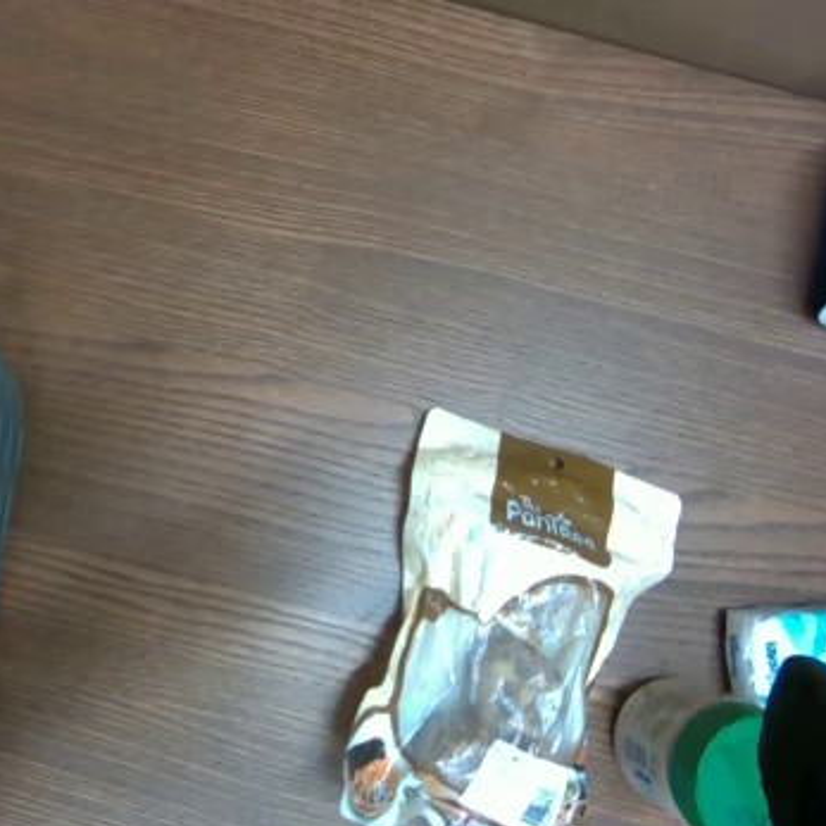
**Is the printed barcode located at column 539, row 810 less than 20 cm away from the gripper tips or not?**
No

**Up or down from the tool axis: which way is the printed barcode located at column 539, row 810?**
It's down.

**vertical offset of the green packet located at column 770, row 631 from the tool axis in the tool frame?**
Go 20.4 cm down.

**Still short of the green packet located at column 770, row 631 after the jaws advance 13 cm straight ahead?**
Yes

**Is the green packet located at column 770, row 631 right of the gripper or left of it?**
Right, I think.

